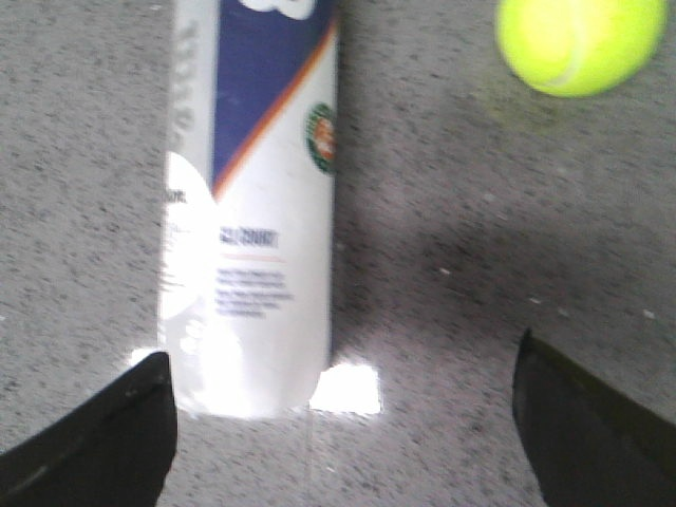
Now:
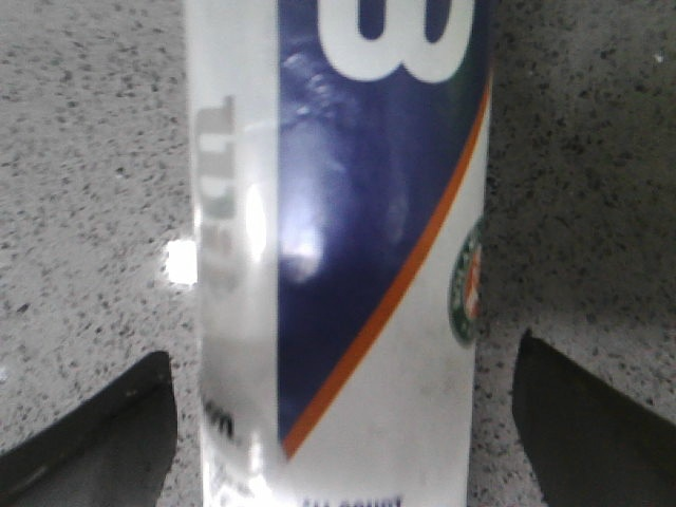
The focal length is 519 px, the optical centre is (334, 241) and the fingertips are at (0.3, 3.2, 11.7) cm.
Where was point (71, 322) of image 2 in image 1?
[77, 222]
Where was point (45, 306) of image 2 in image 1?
[61, 211]
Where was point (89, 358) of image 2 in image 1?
[85, 248]
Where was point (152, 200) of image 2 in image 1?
[143, 138]
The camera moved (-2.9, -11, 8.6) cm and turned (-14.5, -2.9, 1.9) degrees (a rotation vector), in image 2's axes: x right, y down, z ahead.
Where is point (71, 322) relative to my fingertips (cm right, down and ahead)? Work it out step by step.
Match in image 1: (77, 222)
Lens distortion: small
With the camera's turn undone = (77, 222) rotated by (14.5, 2.9, -1.9) degrees = (97, 97)
Shift in y = 97 - 322 = -225 px
Pixels from centre = 97 - 241 = -144 px
Depth = (focal length * move down - pixels from centre * move ahead) / shift = (519 * (-11) - (-144) * 8.6) / (-225) = (-5709 - (-1238.4)) / (-225) = -4470.6 / (-225) = 19.9 cm
Right of the camera = (x - centre x) * depth / focal length = (71 - 334) * 19.9 / 519 = -10.1 cm
Down from the camera = (y - centre y) * depth / focal length = (322 - 241) * 19.9 / 519 = 3.1 cm
Offset = (right, down, depth) - fingertips = (-10.1, 3.1, 19.9) - (0.3, 3.2, 11.7) = (-10.4, -0.1, 8.2) cm
Between the fingers? no
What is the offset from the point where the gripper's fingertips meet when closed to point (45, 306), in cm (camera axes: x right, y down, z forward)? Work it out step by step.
Match in image 1: (61, 211)
Lens distortion: small
With the camera's turn undone = (61, 211) rotated by (14.5, 2.9, -1.9) degrees = (79, 86)
Shift in y = 86 - 306 = -220 px
Pixels from centre = 86 - 241 = -155 px
Depth = (focal length * move down - pixels from centre * move ahead) / shift = (519 * (-11) - (-155) * 8.6) / (-220) = (-5709 - (-1333)) / (-220) = -4376 / (-220) = 19.9 cm
Right of the camera ≈ -10.9 cm
Down from the camera ≈ 2.5 cm
Offset = (right, down, depth) - fingertips = (-10.9, 2.5, 19.9) - (0.3, 3.2, 11.7) = (-11.2, -0.7, 8.2) cm
Between the fingers? no
